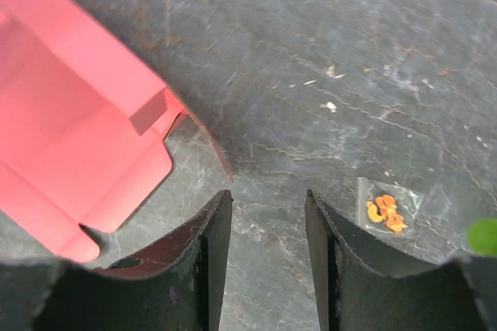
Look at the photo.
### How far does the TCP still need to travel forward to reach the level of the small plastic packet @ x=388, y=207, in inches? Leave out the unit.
1.7

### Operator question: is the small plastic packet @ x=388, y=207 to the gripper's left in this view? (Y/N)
N

